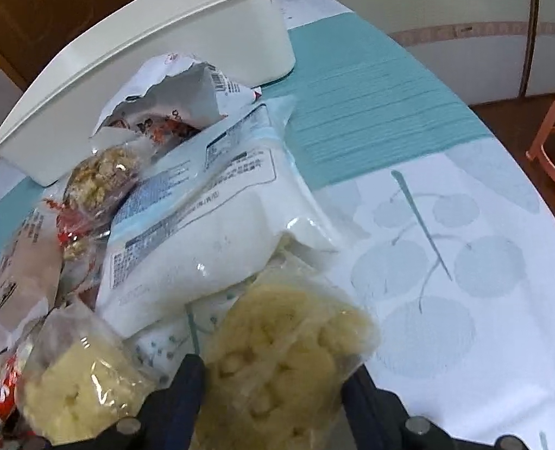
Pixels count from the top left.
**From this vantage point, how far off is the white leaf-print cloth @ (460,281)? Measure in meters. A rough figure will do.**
0.13 meters.

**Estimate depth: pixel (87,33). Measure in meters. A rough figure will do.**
0.36 meters.

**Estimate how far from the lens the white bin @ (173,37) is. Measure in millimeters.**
200 millimeters.

